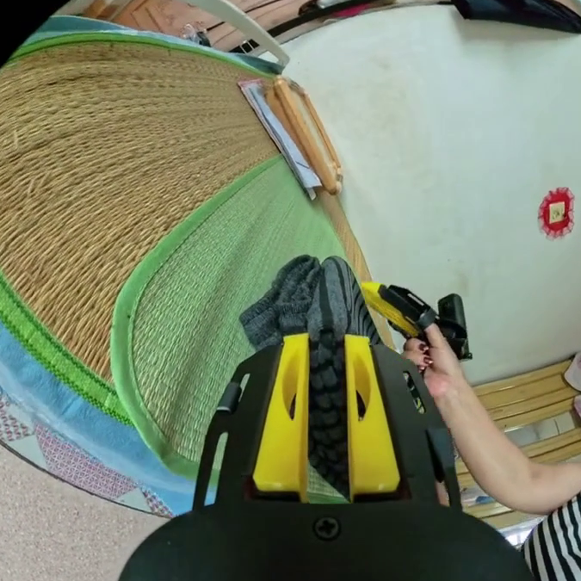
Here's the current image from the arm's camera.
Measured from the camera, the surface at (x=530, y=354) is 1.3 metres away.
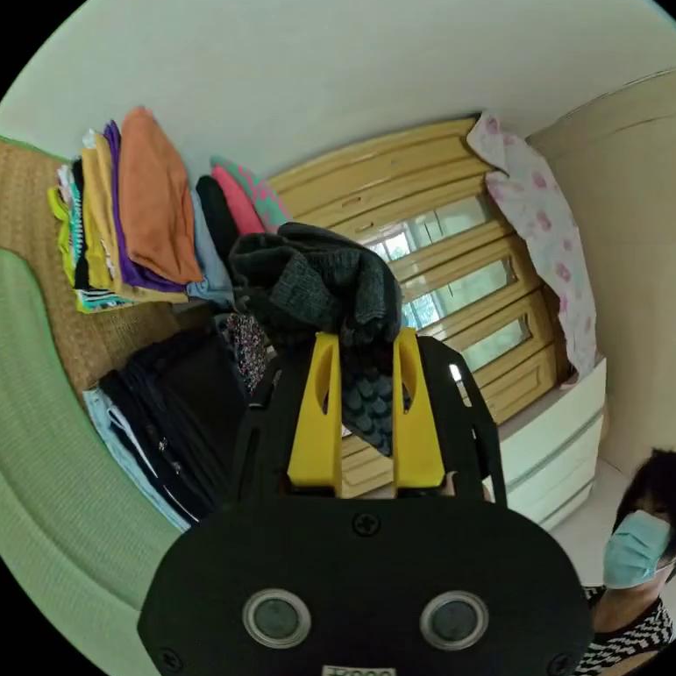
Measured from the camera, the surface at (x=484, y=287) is 1.1 metres away.
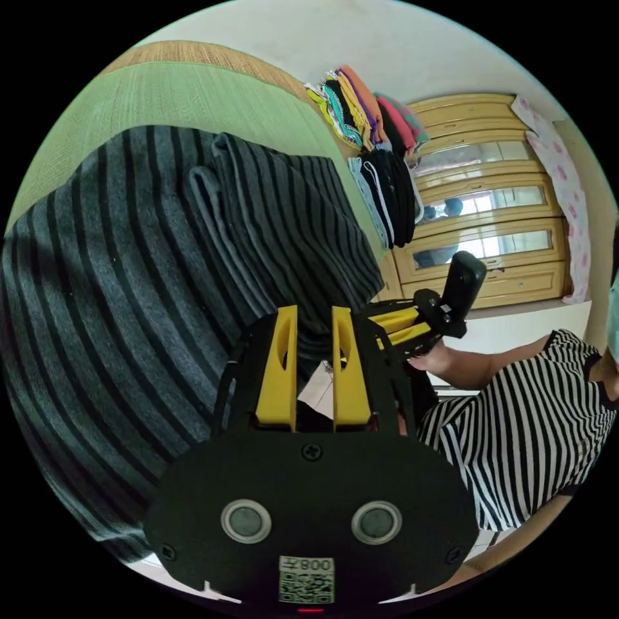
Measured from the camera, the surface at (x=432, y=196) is 1.0 metres away.
